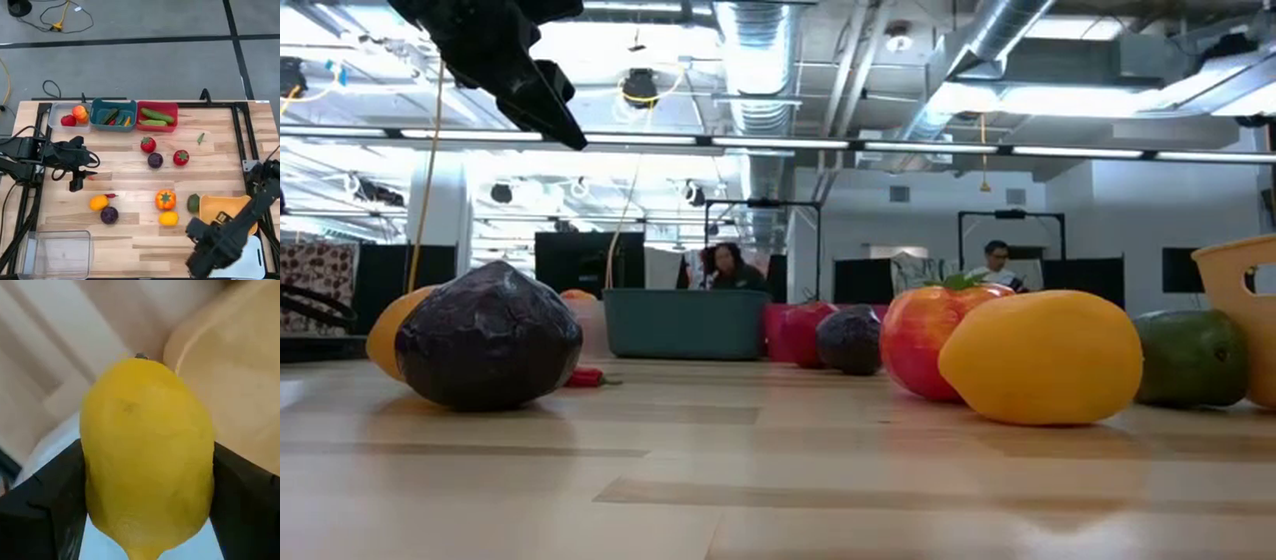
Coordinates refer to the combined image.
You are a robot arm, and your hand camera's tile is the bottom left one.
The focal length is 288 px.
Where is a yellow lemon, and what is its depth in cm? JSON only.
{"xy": [146, 450], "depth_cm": 8.4}
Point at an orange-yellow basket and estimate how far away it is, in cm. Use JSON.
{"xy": [272, 394], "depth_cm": 26.5}
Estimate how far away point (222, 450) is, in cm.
9.3
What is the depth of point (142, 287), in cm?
22.2
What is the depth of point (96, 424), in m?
0.089
